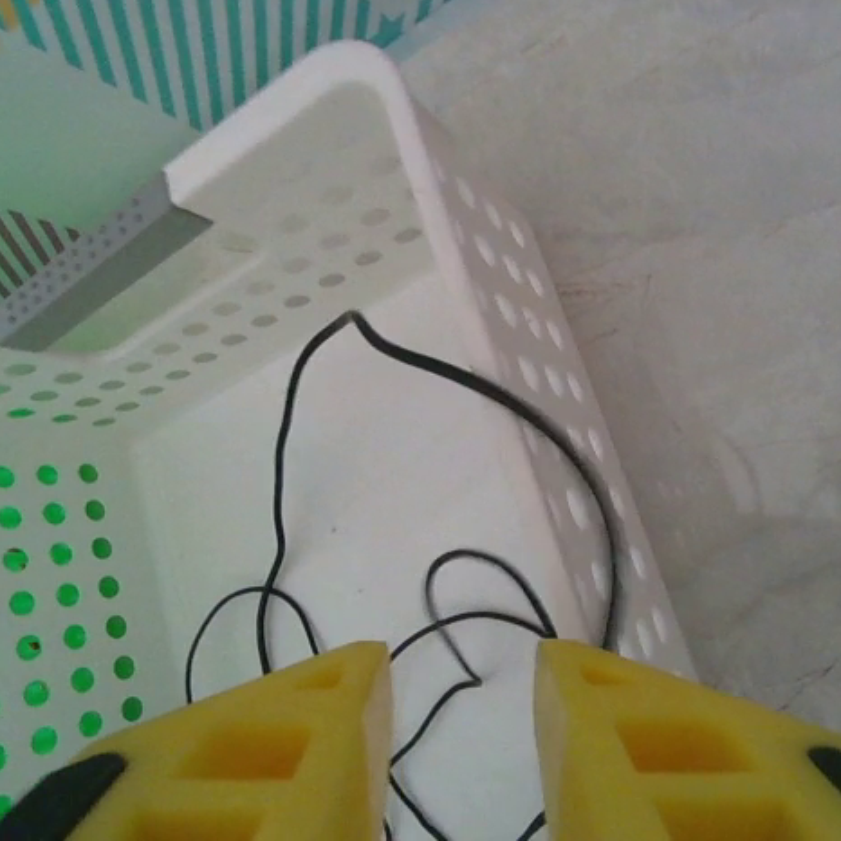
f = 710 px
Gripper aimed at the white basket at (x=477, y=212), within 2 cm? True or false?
false
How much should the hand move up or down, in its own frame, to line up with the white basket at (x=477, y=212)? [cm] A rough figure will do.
up: 5 cm
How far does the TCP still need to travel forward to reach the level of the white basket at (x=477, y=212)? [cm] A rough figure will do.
about 8 cm
